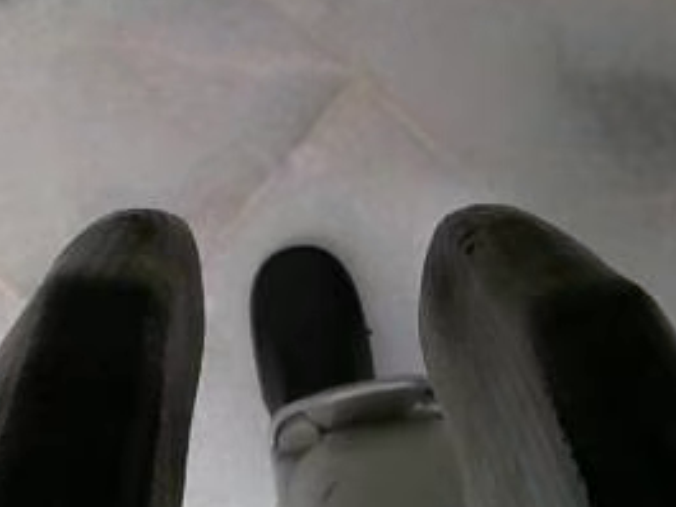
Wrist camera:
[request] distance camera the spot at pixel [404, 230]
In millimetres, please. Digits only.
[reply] 681
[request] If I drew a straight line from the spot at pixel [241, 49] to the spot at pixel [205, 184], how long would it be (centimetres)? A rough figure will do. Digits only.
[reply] 9
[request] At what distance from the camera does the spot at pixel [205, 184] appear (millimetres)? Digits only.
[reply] 672
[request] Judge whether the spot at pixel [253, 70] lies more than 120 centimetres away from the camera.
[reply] no
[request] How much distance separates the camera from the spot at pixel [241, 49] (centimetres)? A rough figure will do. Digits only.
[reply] 67
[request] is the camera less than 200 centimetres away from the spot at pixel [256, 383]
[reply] yes
